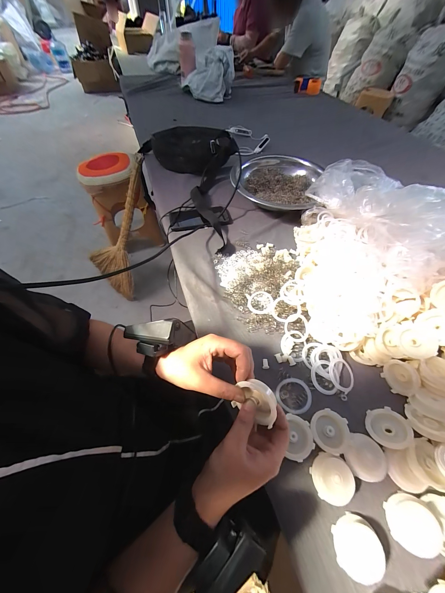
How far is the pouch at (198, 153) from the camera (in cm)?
73.6
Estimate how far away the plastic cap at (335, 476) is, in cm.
28.6
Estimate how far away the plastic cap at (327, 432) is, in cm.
31.7
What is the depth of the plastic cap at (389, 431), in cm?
31.2
